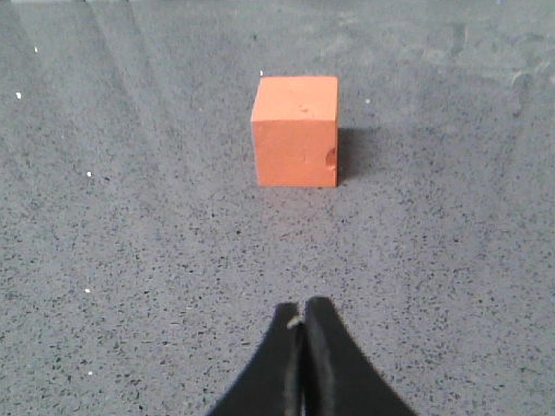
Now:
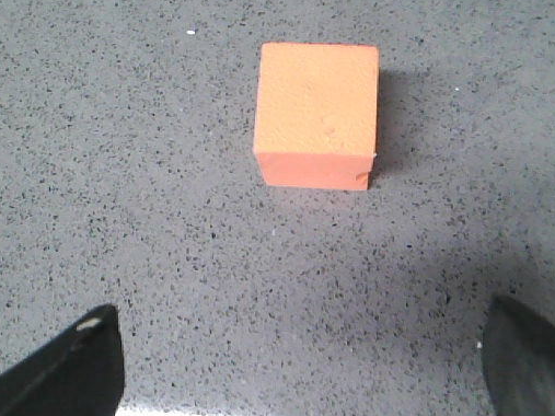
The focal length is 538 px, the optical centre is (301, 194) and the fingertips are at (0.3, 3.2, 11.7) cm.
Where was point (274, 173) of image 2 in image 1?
[264, 160]
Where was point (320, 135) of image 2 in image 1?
[298, 111]
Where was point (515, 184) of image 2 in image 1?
[448, 181]
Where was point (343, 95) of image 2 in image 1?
[314, 95]
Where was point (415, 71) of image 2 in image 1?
[369, 128]
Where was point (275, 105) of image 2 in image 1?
[267, 100]
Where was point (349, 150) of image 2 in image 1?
[318, 117]
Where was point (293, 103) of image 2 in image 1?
[280, 99]
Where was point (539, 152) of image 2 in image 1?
[464, 164]
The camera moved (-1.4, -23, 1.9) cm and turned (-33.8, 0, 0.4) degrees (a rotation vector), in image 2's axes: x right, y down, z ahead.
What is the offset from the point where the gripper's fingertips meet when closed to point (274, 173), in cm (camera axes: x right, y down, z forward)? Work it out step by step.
In image 1: (264, 160)
Lens distortion: small
Without the rotation = (264, 160) rotated by (33.8, 0, -0.4) degrees = (253, -217)
Disparity in y = -217 − 173 = -390 px
Pixels from centre = -217 − 194 = -411 px
Depth = (focal length × move down − pixels from centre × move ahead) ÷ disparity = (538 × (-23) − (-411) × 1.9) ÷ (-390) = (-12374 − (-780.9)) ÷ (-390) = -11593.1 ÷ (-390) = 29.7 cm
Right of the camera = (x − centre x) × depth ÷ focal length = (274 − 301) × 29.7 ÷ 538 = -1.5 cm
Down from the camera = (y − centre y) × depth ÷ focal length = (173 − 194) × 29.7 ÷ 538 = -1.2 cm
Offset = (right, down, depth) − fingertips = (-1.5, -1.2, 29.7) − (0.3, 3.2, 11.7) = (-1.8, -4.4, 18.0) cm
Between the fingers? no
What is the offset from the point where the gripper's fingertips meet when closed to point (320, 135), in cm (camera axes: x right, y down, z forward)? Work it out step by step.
In image 1: (298, 111)
Lens distortion: small
Without the rotation = (298, 111) rotated by (33.8, 0, -0.4) degrees = (295, -300)
Disparity in y = -300 − 135 = -435 px
Pixels from centre = -300 − 194 = -494 px
Depth = (focal length × move down − pixels from centre × move ahead) ÷ disparity = (538 × (-23) − (-494) × 1.9) ÷ (-435) = (-12374 − (-938.6)) ÷ (-435) = -11435.4 ÷ (-435) = 26.3 cm
Right of the camera = (x − centre x) × depth ÷ focal length = (320 − 301) × 26.3 ÷ 538 = 0.9 cm
Down from the camera = (y − centre y) × depth ÷ focal length = (135 − 194) × 26.3 ÷ 538 = -2.9 cm
Offset = (right, down, depth) − fingertips = (0.9, -2.9, 26.3) − (0.3, 3.2, 11.7) = (0.6, -6.1, 14.6) cm
Between the fingers? no
